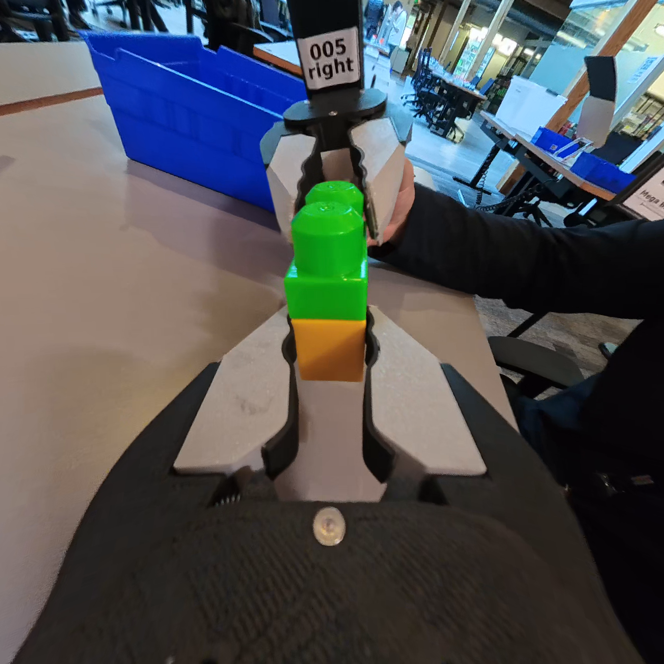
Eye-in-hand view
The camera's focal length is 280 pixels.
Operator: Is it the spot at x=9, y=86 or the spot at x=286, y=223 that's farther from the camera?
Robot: The spot at x=9, y=86.
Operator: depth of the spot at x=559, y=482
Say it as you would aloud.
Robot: Thirty-four centimetres.
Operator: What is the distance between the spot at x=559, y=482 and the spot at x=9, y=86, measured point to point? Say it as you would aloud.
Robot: Eighty-five centimetres.
